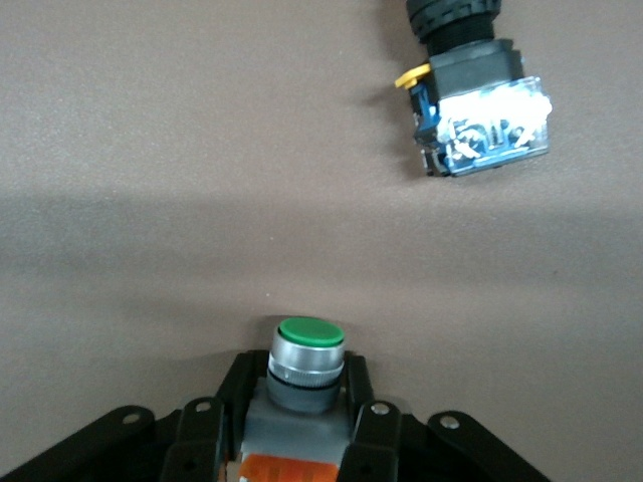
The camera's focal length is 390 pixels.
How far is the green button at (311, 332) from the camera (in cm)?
14.2
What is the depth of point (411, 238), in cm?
15.3
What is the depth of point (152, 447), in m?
0.106
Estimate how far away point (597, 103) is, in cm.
14.8
